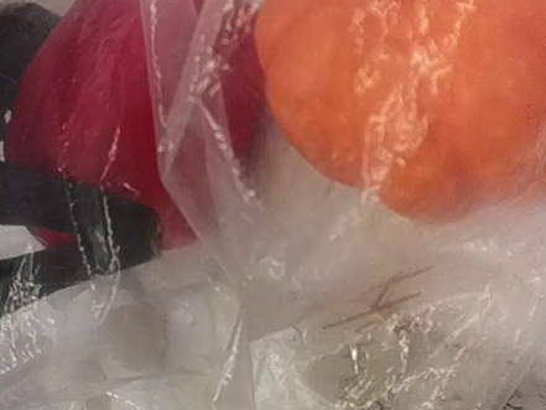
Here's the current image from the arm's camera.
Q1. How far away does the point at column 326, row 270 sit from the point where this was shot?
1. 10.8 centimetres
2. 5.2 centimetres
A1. 1. 10.8 centimetres

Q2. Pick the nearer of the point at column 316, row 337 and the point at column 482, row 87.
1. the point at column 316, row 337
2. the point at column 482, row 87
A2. 2. the point at column 482, row 87

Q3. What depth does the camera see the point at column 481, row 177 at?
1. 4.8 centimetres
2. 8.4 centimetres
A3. 2. 8.4 centimetres

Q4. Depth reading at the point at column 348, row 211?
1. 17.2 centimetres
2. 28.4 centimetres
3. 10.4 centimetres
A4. 3. 10.4 centimetres

